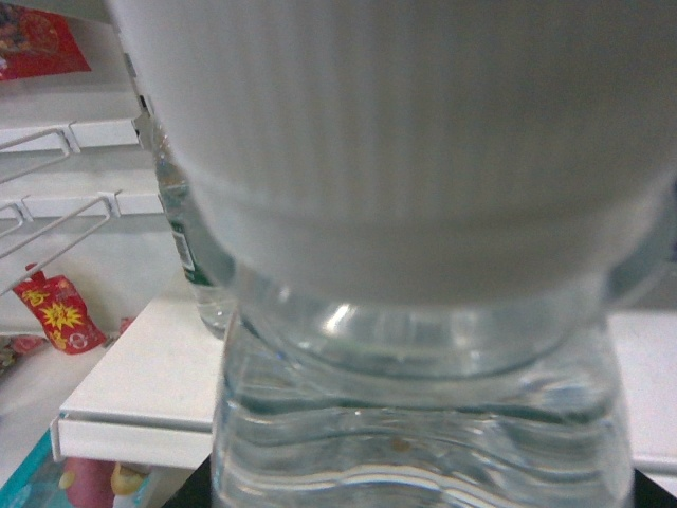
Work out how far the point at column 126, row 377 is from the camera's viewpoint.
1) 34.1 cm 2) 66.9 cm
1
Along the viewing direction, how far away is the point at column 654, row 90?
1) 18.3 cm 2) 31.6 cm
1
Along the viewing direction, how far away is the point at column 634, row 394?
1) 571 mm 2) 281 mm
2
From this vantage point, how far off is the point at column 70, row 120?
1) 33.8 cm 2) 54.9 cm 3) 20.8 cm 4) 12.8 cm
2
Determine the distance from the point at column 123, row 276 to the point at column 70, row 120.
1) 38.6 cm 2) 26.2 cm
2
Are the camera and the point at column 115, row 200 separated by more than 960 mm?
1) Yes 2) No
2
